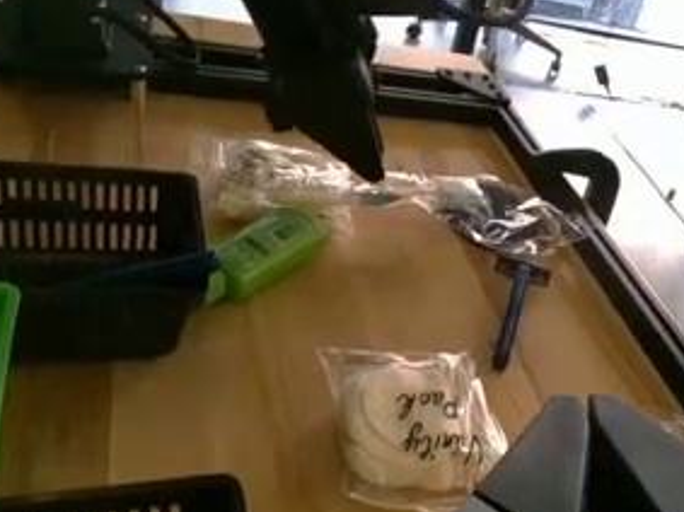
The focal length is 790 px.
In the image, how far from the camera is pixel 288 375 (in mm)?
431

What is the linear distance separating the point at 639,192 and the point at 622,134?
499 millimetres

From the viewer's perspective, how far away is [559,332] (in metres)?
0.496

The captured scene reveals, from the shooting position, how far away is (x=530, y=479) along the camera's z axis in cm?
7.3

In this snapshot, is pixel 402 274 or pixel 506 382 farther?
pixel 402 274

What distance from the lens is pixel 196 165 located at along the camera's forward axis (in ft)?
1.949

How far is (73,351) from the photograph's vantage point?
41.3 centimetres

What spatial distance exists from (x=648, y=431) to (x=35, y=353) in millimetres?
373

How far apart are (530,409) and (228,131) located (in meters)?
0.342

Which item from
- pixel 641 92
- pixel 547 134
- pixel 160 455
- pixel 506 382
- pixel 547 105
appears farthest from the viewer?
pixel 641 92

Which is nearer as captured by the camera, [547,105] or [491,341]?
[491,341]

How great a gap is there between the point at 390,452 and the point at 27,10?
469mm

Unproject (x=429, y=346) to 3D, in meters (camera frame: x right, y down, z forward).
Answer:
(0.053, 0.054, 0.467)

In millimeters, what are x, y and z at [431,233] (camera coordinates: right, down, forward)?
(66, -17, 571)

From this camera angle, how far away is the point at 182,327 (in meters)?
0.417

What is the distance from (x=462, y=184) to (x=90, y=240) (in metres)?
0.281

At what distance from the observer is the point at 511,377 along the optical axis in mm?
452

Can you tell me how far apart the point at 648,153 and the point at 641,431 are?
3.134 meters

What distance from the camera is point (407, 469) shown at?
36.2cm

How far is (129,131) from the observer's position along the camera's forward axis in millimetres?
621

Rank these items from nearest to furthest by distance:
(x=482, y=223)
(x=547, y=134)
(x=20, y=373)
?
(x=20, y=373) < (x=482, y=223) < (x=547, y=134)

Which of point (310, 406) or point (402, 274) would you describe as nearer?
point (310, 406)

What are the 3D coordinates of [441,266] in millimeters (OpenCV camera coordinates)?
(69, 7, 537)
